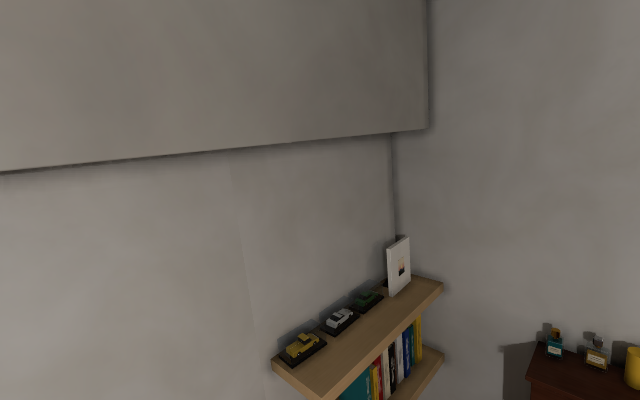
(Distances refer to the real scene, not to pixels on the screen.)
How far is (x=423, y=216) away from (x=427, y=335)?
0.562m

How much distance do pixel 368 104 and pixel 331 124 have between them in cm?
17.4

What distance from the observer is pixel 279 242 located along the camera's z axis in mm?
889

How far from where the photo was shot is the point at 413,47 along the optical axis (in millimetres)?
1018

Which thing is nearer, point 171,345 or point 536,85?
point 171,345

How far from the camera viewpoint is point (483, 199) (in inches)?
41.80

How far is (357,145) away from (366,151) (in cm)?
6.1

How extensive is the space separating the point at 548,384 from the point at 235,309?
3.018 ft

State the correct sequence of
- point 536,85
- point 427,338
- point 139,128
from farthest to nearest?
point 427,338 > point 536,85 > point 139,128

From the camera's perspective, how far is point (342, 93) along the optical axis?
78.2 centimetres

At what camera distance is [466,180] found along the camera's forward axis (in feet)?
3.573

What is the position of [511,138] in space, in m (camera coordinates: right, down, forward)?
(0.622, -0.200, 0.963)

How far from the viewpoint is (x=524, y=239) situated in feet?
3.273

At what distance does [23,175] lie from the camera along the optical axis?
496 mm

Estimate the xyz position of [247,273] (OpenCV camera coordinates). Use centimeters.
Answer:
(-20.0, 20.3, 81.8)

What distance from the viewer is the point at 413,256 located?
4.315 feet

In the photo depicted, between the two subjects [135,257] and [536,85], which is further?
[536,85]

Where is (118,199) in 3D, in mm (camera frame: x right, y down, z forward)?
(-403, -1, 593)

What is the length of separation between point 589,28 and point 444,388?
1433 mm

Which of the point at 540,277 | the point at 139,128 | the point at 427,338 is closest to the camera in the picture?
the point at 139,128

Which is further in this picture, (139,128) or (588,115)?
(588,115)

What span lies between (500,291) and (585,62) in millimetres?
765

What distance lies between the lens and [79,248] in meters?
0.555
